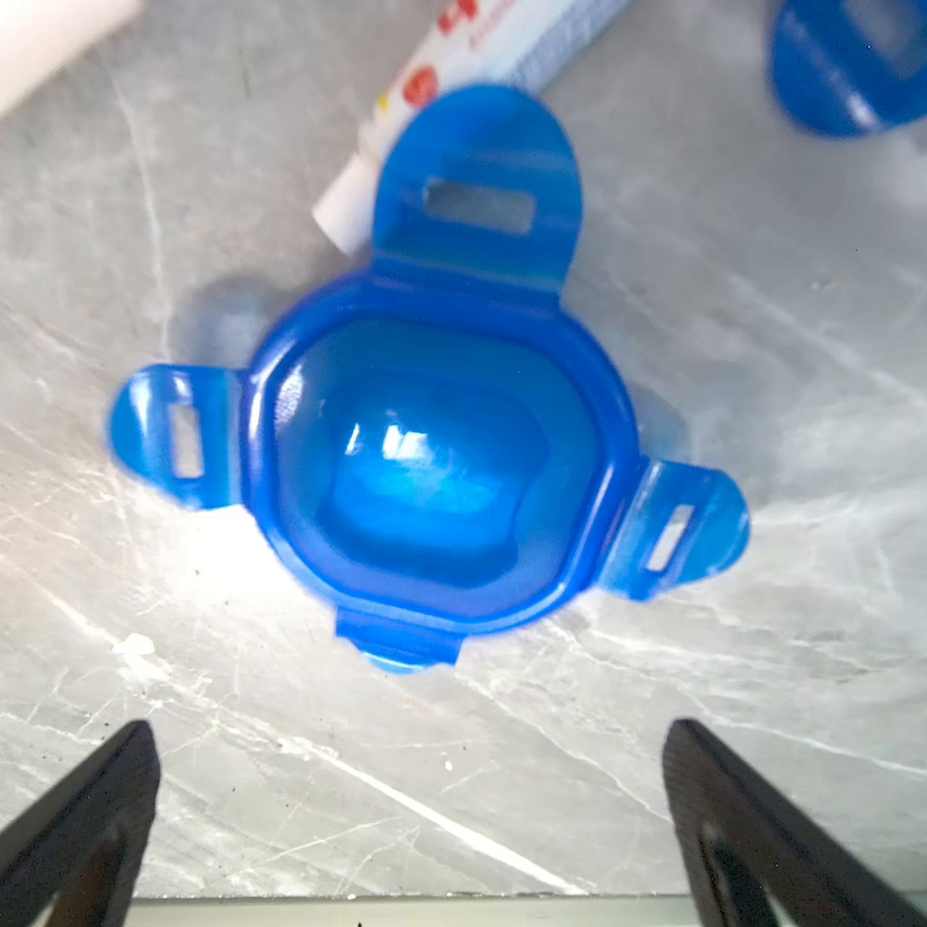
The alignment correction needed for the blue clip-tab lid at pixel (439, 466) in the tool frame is 5 mm to the right and 36 mm up.
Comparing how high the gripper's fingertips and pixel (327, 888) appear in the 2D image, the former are higher.
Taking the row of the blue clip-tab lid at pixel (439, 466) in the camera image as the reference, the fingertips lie below it.
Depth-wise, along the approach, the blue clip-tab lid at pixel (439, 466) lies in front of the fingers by 34 mm.
